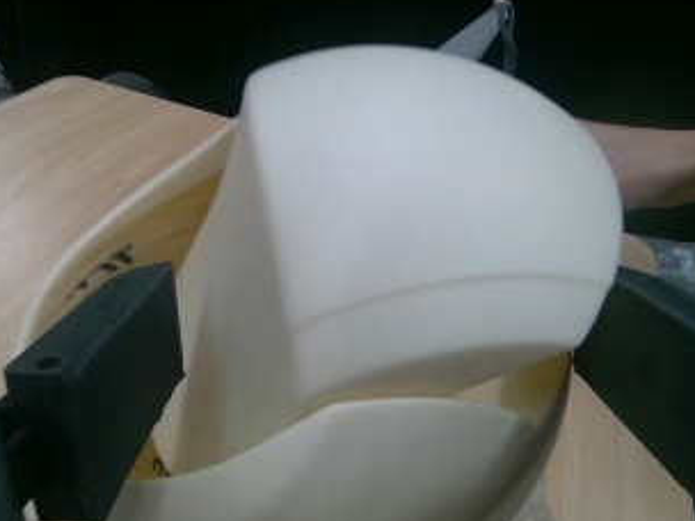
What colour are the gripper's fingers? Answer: The gripper's fingers are black.
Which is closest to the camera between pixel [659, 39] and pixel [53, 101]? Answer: It looks like pixel [53, 101] is nearer.
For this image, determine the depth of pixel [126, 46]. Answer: Looks like 1263 millimetres.
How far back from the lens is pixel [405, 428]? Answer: Around 70 millimetres.
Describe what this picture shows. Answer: A close-up of a smooth, curved off-white plastic object with an opening and some dark writing inside, held between two dark gripper fingers above a light wooden surface, with part of a person's arm behind it.
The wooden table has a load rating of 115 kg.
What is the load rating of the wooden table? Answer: The wooden table's load rating is 115 kg.
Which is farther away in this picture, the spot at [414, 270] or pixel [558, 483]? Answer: Pixel [558, 483].
